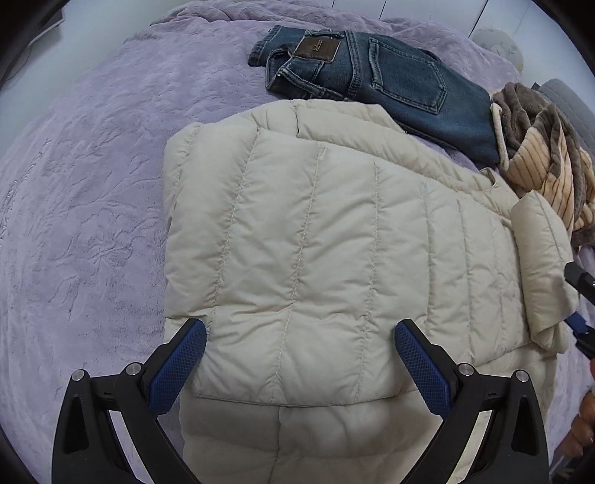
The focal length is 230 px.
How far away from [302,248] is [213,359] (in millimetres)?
74

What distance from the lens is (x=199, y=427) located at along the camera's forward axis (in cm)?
8.9

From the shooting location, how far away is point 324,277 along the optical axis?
11.7cm

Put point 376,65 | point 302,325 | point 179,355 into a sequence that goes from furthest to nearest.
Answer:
point 376,65, point 302,325, point 179,355

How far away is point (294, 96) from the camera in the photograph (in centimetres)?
22.3

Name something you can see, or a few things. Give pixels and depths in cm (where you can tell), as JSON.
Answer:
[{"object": "cream quilted puffer jacket", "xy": [297, 231], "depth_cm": 12.0}, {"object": "rumpled tan-and-brown striped fleece garment", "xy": [546, 156]}, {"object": "lavender plush blanket", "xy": [93, 186]}]

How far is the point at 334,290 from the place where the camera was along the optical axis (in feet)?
0.380

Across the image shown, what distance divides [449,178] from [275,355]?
22.0 cm

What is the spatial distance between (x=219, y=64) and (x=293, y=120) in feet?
0.764

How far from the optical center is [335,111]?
180mm

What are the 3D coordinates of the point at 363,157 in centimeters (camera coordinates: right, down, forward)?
(4.4, -6.6, 14.4)

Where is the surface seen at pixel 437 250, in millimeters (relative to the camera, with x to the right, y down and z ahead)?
(87, -2, 127)

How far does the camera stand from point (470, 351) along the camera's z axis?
112mm

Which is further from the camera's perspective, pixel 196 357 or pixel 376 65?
pixel 376 65

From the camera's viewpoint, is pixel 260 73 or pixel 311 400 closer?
pixel 311 400

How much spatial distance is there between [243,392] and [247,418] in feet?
0.049

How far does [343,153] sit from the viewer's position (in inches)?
5.61

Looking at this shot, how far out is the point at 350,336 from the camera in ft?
0.368
